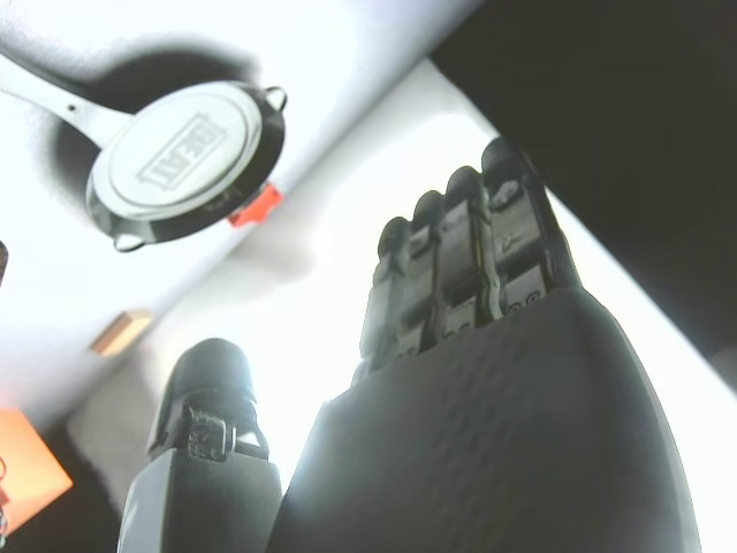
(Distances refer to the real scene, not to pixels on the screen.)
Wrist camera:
Going straight from the spot at pixel (74,421) to the spot at pixel (568,123) covers 75.9 cm.
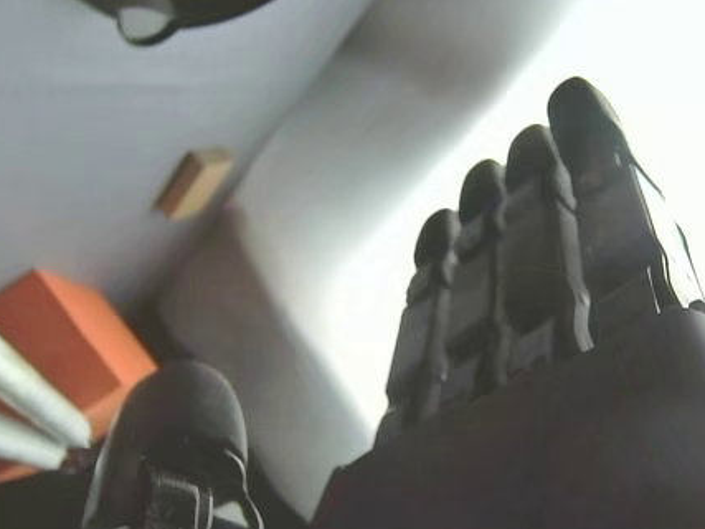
Going straight from the spot at pixel (152,243) to the spot at pixel (312,491) covers 30.7 cm.
